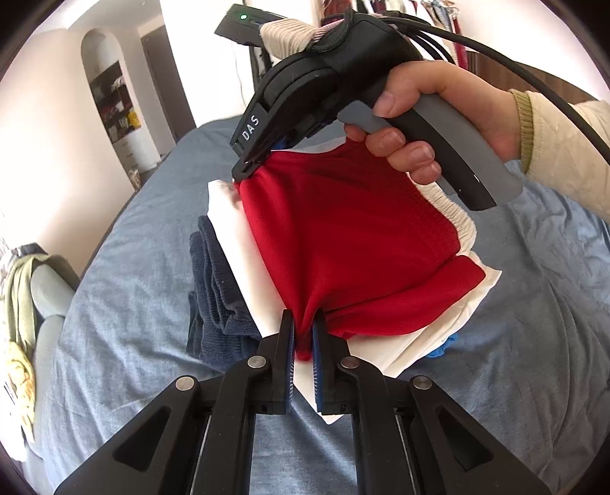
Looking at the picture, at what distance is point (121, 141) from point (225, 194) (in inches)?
136.47

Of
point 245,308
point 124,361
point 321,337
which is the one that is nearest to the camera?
point 321,337

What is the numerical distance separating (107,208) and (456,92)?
2.261 m

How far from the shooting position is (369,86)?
92mm

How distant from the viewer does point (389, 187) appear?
16.1cm

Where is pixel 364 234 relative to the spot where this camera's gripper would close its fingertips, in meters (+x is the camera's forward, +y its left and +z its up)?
(0.009, -0.038, 0.050)

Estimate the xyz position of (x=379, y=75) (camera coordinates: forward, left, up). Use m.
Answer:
(0.082, -0.037, 0.088)

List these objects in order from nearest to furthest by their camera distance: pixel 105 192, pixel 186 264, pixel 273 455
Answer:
pixel 273 455 → pixel 186 264 → pixel 105 192

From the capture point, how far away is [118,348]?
10.00 inches

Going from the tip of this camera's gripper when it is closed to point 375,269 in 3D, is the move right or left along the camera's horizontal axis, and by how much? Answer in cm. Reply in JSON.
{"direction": "right", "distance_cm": 4.1}

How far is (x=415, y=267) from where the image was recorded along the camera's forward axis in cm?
13.3

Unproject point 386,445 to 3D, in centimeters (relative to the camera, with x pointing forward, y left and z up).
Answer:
(4.0, -2.0, -4.5)

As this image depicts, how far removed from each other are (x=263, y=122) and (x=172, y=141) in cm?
336.0

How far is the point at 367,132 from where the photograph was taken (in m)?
0.124

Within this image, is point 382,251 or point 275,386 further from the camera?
point 382,251

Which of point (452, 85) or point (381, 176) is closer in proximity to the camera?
point (452, 85)

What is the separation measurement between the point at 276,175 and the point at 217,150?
27.84 inches

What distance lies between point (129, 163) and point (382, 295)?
356.5 centimetres

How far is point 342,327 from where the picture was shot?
0.115 meters

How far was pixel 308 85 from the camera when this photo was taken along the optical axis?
0.262ft

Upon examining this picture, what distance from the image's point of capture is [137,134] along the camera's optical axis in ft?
6.940

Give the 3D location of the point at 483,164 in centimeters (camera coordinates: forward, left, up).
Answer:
(9.1, -9.7, 5.1)

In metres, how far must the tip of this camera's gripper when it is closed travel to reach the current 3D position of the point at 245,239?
0.056

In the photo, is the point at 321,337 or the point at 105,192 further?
the point at 105,192

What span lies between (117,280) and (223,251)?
1.266ft

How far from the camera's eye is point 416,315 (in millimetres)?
125

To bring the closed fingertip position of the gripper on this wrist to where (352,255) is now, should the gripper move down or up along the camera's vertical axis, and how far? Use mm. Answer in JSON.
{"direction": "up", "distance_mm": 36}
